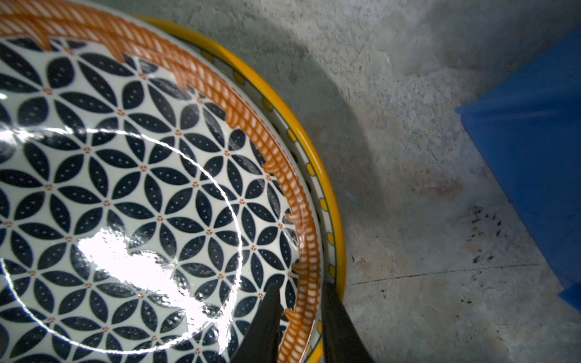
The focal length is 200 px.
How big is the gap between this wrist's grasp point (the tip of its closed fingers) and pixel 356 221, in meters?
0.05

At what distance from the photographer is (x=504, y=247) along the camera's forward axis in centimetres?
11.1

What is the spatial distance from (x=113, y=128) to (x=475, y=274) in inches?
8.28

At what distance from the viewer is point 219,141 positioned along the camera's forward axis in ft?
0.33

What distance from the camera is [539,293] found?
4.45 inches

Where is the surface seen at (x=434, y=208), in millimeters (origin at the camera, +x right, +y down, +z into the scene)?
(75, 15, 113)

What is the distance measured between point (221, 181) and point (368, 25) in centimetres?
10.4

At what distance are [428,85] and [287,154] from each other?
78mm

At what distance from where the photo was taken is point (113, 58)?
8.6cm

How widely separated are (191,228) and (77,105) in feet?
0.26

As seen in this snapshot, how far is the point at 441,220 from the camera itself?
0.11 meters

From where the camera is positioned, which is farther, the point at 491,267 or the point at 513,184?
the point at 491,267

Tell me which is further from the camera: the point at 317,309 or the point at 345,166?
the point at 345,166

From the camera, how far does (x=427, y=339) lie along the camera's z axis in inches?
5.10

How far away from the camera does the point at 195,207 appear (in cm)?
11.3

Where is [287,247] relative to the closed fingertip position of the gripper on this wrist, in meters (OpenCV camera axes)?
(-0.005, -0.017, 0.010)

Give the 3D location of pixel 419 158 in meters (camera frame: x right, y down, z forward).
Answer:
(0.064, -0.010, 0.109)

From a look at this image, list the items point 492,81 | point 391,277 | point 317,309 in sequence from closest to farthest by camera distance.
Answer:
point 317,309 → point 492,81 → point 391,277

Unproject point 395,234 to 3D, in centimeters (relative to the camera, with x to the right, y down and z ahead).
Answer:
(5.6, 3.0, 11.9)

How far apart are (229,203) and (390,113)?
0.316 ft

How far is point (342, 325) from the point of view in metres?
0.06

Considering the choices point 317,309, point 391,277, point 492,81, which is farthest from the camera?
point 391,277

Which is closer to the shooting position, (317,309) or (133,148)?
(317,309)

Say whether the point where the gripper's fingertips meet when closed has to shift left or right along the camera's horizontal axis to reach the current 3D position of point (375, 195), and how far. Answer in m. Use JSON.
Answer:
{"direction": "right", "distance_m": 0.045}

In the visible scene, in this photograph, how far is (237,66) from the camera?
7.8cm

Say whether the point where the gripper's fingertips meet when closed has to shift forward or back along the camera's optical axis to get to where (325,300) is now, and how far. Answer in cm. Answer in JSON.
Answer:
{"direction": "back", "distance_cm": 1.7}

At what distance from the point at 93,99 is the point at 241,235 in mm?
95
